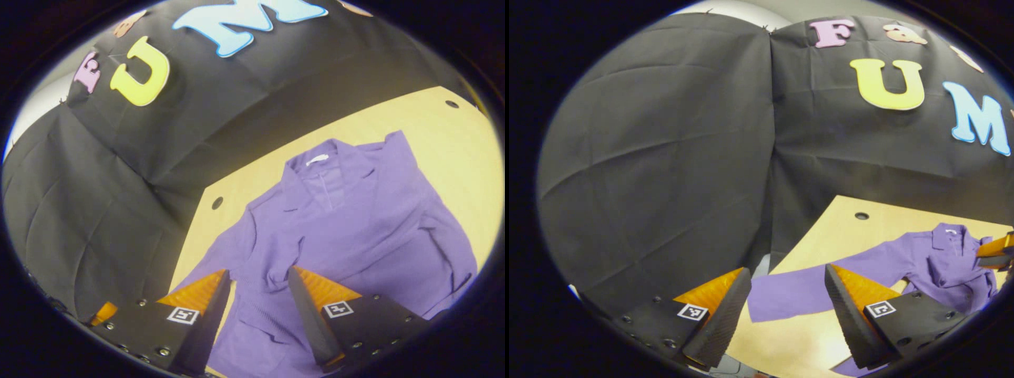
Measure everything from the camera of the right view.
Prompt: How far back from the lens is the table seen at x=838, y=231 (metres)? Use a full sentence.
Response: Along the camera's viewing axis, the table seen at x=838, y=231 is 0.462 metres out.

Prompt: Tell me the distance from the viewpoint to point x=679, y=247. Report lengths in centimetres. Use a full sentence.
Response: From the lens, point x=679, y=247 is about 63.8 centimetres away.

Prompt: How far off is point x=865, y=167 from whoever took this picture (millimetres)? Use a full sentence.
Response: Along the camera's viewing axis, point x=865, y=167 is 659 millimetres out.

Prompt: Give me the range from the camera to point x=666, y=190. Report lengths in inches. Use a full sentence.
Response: Point x=666, y=190 has a depth from the camera of 23.7 inches.

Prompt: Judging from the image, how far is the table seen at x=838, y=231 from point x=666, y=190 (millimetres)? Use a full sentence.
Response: The distance separating the table seen at x=838, y=231 and point x=666, y=190 is roughly 646 millimetres.

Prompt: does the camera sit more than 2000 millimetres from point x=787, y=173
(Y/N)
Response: N

